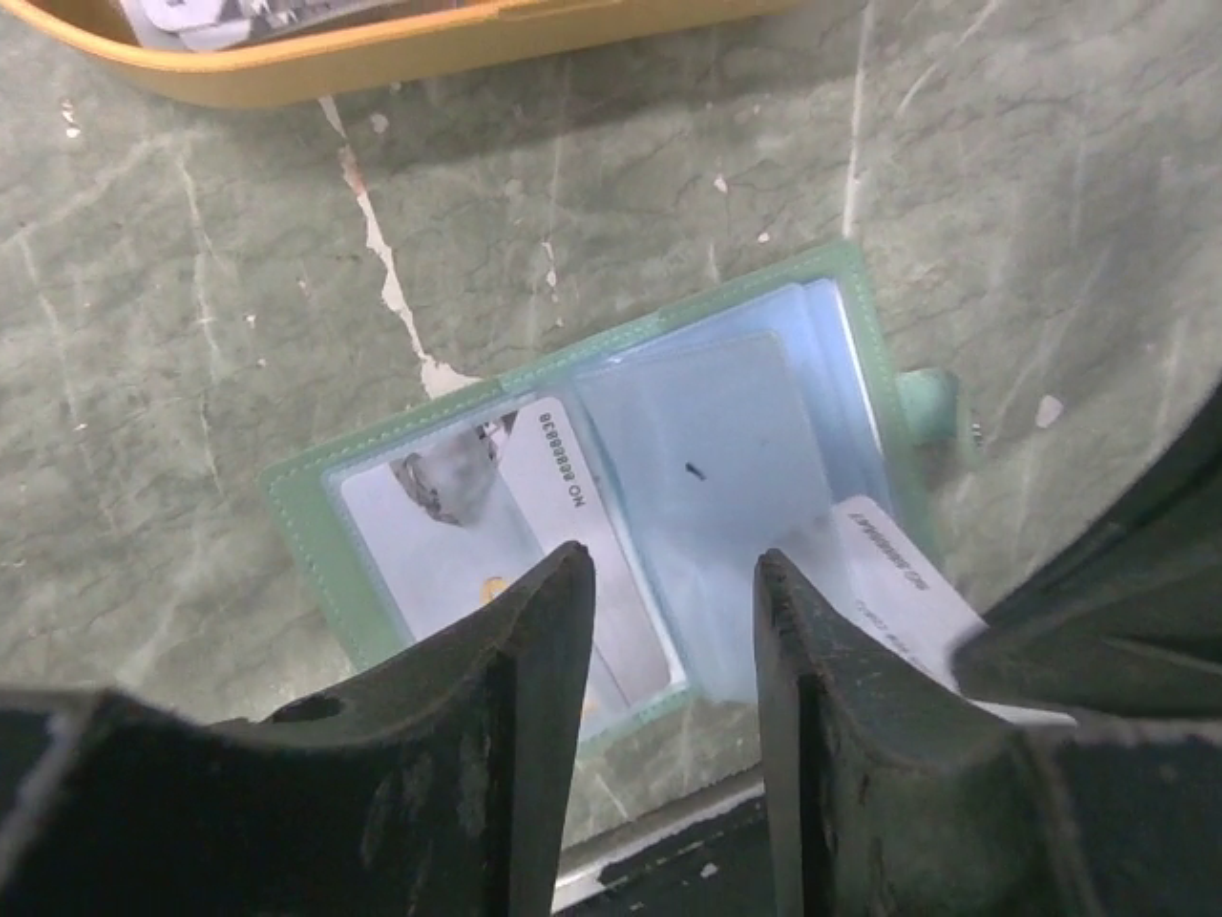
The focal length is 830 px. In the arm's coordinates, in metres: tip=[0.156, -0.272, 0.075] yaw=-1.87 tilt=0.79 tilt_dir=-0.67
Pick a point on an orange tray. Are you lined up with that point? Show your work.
Orange tray: at (474, 37)
Going straight down, the gripper lands at: (596, 495)
Offset right in the picture: about -0.029 m
Offset up in the picture: about 0.096 m
Picture right, in the arm's axes = (cos(yaw), sin(yaw)) = (cos(-1.87), sin(-1.87)) = (-0.295, -0.956)
Picture up, in the arm's axes = (-sin(yaw), cos(yaw)) = (0.956, -0.295)
Move = offset right * picture right + offset up * picture up = -0.029 * (-0.295, -0.956) + 0.096 * (0.956, -0.295) = (0.100, -0.001) m
New position = tip + move = (0.156, -0.272) + (0.100, -0.001) = (0.256, -0.273) m
Length of the move = sqrt(0.100^2 + (-0.001)^2) = 0.100 m
Lined up (within 0.02 m)? 0.100 >= 0.02, so no
